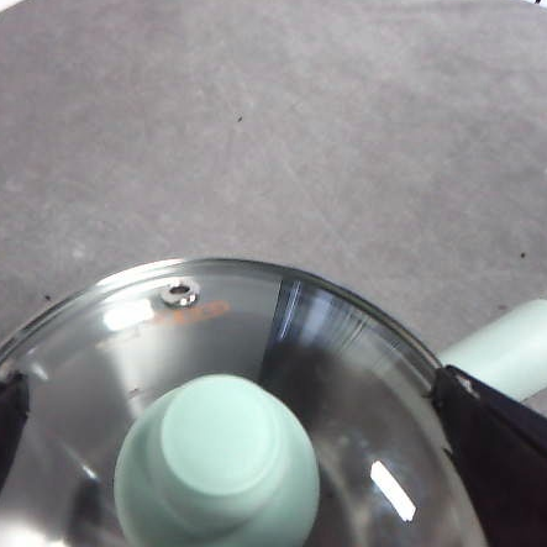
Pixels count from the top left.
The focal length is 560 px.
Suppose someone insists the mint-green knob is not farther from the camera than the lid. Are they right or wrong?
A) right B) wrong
A
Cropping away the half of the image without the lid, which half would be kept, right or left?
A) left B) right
A
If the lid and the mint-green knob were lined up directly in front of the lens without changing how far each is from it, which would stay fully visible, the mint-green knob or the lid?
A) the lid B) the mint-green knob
B
